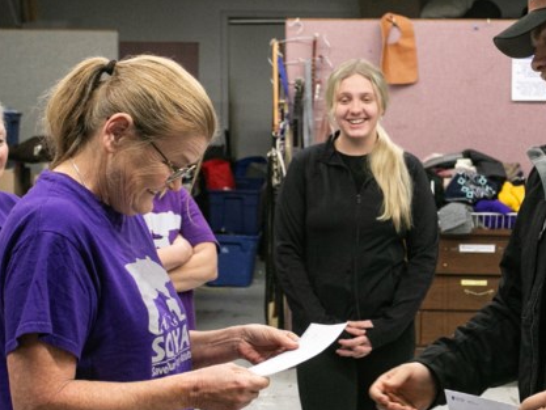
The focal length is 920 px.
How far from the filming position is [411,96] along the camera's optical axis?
5.82 metres

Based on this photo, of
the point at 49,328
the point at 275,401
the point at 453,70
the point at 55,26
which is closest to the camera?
the point at 49,328

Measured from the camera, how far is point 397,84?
5799 millimetres

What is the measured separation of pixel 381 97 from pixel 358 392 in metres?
0.84

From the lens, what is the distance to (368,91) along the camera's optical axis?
2.61m

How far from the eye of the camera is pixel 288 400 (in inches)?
181

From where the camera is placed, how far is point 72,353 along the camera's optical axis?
1188 millimetres

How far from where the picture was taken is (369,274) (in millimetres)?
2546

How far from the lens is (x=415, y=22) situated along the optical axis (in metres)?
5.81

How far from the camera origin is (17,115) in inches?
237

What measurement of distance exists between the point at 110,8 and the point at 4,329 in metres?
8.97

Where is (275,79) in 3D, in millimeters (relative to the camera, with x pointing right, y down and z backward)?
(20, -746, -5533)

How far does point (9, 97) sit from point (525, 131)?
3.57m

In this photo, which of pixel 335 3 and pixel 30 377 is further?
pixel 335 3

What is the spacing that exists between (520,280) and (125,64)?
73 centimetres

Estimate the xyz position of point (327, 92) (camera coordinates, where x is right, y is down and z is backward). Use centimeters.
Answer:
(16, -33, -271)

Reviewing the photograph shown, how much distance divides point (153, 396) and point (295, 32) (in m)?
4.63

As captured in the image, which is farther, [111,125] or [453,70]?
[453,70]

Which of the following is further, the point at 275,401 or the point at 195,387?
the point at 275,401

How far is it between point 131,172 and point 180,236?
142 cm

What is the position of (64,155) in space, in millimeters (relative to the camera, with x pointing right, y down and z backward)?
(-305, -72, -1381)

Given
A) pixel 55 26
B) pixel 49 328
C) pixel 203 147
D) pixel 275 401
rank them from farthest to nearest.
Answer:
pixel 55 26, pixel 275 401, pixel 203 147, pixel 49 328

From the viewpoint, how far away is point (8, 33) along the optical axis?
6645 millimetres
